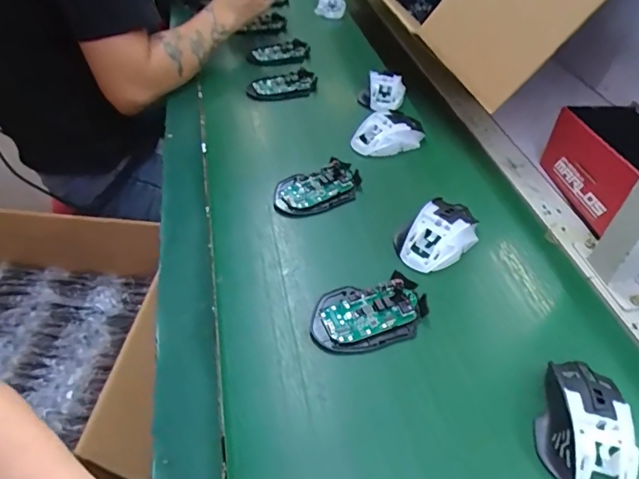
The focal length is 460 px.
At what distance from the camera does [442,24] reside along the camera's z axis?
0.639m

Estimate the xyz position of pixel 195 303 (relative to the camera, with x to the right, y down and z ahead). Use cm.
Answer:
(-12.2, 6.3, 45.6)

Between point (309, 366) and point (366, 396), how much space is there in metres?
0.057

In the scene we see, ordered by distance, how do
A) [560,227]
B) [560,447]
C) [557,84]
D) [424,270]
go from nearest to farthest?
1. [560,447]
2. [424,270]
3. [560,227]
4. [557,84]

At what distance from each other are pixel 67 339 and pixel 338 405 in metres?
0.551

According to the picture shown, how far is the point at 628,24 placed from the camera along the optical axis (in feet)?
2.303

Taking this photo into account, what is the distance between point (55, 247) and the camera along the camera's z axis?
2.656 ft

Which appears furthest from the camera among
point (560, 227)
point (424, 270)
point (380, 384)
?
point (560, 227)

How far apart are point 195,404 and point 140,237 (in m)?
0.454

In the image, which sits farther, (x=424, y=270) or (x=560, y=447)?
(x=424, y=270)

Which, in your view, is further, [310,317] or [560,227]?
[560,227]

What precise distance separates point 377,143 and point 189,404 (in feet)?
1.324

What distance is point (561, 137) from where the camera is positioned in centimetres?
59.0

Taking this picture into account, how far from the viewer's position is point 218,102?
78.2 cm

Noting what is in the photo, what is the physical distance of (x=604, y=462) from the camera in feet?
1.119

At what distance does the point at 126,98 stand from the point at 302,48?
1.064ft

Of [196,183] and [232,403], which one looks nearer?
[232,403]

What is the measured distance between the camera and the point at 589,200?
1.782ft

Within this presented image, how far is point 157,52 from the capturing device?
68.7cm

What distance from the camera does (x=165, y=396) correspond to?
0.387 metres

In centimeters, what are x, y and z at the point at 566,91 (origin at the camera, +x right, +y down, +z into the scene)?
(43.4, -26.0, 79.5)

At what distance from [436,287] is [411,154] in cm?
23.9

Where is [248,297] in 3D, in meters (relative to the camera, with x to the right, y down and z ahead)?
(-0.071, 0.059, 0.464)
